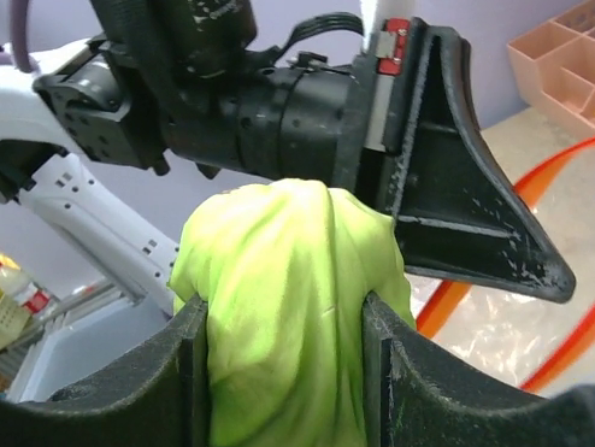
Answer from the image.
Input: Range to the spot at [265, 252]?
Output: 4.9 in
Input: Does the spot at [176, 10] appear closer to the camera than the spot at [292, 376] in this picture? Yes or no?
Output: no
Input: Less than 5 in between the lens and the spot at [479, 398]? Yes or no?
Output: yes
